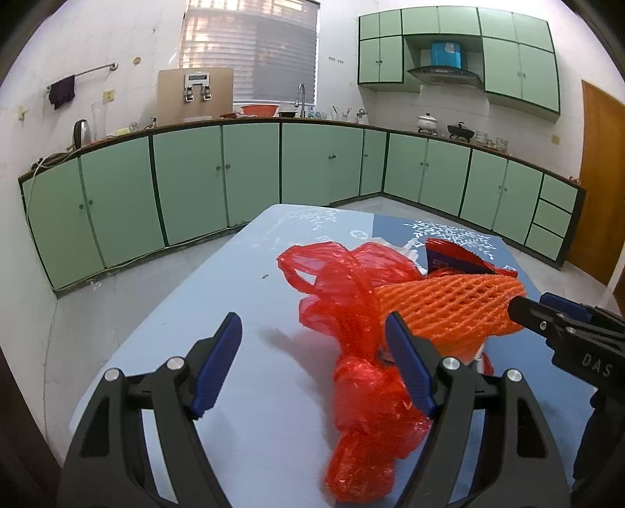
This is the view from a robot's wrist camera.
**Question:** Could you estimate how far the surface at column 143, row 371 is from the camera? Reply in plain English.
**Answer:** I'd estimate 0.5 feet.

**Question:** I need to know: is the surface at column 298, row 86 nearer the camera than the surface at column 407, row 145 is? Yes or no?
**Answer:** yes

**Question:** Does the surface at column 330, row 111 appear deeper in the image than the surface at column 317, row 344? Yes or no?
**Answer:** yes

